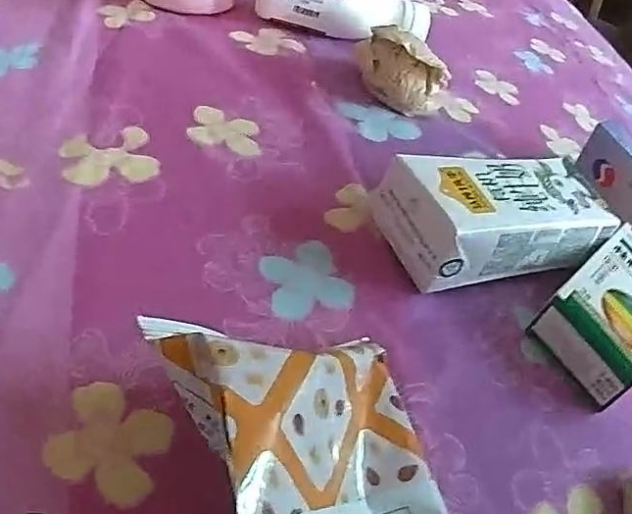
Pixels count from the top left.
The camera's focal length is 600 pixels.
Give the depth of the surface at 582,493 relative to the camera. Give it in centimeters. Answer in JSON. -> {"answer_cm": 20.8}
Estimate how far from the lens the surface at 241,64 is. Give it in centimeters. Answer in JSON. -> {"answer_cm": 33.7}
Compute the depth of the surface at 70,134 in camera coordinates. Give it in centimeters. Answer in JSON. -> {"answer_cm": 25.9}
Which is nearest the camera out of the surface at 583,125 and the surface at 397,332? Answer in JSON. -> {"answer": "surface at 397,332"}
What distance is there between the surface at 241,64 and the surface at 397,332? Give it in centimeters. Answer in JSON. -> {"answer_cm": 18.9}
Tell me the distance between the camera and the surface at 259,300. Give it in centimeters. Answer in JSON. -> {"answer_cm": 22.2}
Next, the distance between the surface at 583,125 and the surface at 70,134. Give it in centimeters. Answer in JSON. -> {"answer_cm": 36.7}
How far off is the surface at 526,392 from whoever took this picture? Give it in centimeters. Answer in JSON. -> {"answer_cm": 23.2}
